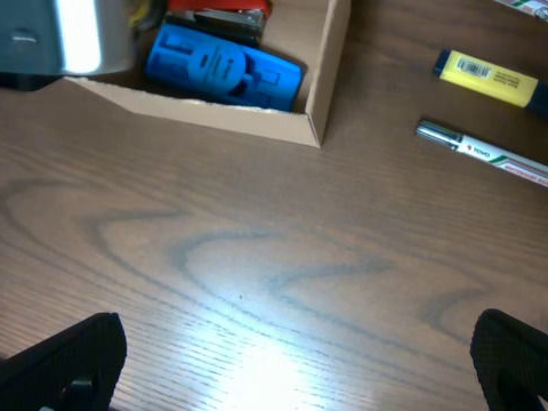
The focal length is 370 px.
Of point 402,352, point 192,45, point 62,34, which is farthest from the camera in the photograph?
point 192,45

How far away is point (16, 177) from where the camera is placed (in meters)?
0.40

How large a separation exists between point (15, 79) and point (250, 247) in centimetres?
22.1

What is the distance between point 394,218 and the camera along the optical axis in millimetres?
323

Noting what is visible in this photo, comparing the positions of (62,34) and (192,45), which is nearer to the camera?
(62,34)

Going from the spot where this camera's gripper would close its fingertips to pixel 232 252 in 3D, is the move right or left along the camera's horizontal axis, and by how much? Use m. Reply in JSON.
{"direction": "left", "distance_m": 0.043}

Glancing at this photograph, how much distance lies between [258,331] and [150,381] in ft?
0.38

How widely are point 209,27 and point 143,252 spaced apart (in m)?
0.22

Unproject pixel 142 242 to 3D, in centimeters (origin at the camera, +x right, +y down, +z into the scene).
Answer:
(-12.7, 3.6, 36.6)

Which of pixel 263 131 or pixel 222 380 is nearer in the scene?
pixel 263 131

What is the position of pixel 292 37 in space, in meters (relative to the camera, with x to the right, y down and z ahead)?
(0.019, -0.161, 0.351)

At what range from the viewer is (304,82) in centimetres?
34.5

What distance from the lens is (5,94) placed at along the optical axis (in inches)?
16.03

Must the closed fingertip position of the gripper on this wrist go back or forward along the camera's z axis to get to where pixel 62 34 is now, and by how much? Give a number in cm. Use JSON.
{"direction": "forward", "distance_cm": 2.8}

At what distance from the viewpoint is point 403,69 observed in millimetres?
330

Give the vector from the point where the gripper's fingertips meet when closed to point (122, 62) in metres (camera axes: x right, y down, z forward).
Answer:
(-0.060, -0.086, 0.042)

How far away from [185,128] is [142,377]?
0.24m

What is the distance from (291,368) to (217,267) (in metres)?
0.11

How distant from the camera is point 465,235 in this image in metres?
0.31

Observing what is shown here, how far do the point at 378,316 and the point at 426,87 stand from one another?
20.9cm

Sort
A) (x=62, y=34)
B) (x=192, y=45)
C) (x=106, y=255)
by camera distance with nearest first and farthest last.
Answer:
1. (x=62, y=34)
2. (x=192, y=45)
3. (x=106, y=255)

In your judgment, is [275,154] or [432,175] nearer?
[432,175]

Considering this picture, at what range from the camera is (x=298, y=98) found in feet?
1.13

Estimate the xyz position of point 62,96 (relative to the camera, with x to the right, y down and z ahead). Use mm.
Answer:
(-219, -113, 394)

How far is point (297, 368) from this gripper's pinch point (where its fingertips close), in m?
0.26

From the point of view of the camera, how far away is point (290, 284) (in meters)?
0.34

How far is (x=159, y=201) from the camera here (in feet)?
1.20
